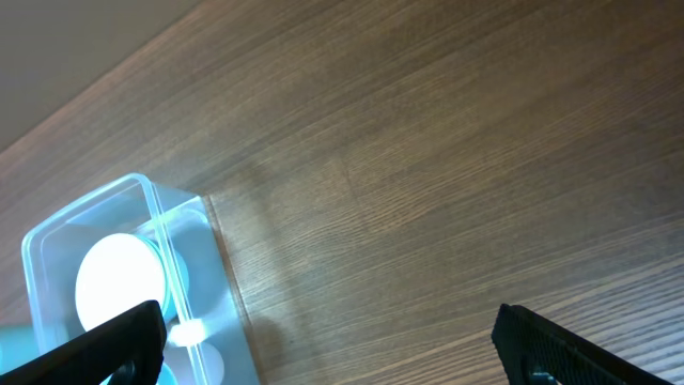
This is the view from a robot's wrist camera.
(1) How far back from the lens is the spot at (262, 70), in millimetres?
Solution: about 428 mm
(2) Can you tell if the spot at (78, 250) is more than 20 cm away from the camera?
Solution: yes
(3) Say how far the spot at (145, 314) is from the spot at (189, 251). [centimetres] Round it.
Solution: about 30 cm
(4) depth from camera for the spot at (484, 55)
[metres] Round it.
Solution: about 0.35 m
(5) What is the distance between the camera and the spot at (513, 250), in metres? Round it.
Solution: about 0.32 m
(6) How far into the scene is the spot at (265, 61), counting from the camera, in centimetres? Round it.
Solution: about 43 cm
